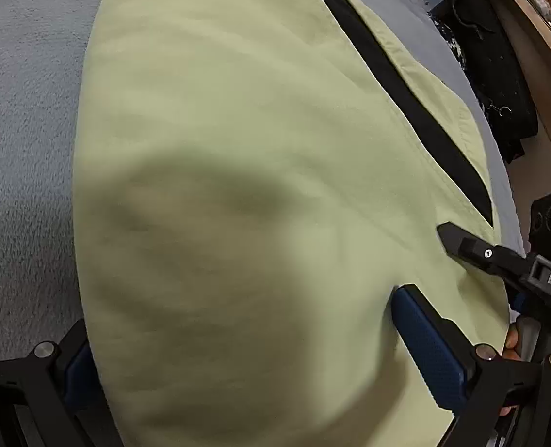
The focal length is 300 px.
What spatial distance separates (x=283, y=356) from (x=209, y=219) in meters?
0.04

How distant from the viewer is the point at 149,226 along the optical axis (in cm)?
6.8

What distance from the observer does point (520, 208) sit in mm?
777

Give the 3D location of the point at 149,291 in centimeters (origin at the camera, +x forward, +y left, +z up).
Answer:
(6.7, 3.0, -1.7)

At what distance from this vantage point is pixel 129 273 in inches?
2.61

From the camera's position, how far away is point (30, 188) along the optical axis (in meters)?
0.08

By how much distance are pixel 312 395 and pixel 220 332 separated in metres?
0.04

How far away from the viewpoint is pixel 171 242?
0.226 feet

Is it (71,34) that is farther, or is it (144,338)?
(71,34)

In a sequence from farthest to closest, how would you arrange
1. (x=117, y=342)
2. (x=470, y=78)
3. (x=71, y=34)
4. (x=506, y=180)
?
(x=470, y=78) → (x=506, y=180) → (x=71, y=34) → (x=117, y=342)

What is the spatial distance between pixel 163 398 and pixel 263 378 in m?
0.03

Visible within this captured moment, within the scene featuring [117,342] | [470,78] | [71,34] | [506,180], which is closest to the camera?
[117,342]

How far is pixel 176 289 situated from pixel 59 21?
141 mm

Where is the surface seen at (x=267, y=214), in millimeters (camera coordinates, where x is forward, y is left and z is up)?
(83, 2, 2)

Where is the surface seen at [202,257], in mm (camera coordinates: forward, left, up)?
(72, 18, -8)

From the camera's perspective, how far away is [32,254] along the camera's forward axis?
7.8 cm

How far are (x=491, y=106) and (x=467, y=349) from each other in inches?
34.69

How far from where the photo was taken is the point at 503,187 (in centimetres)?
34.2

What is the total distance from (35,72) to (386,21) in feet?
1.19

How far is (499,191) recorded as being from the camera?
12.64 inches

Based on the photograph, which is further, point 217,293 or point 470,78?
point 470,78

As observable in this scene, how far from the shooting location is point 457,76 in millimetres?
374
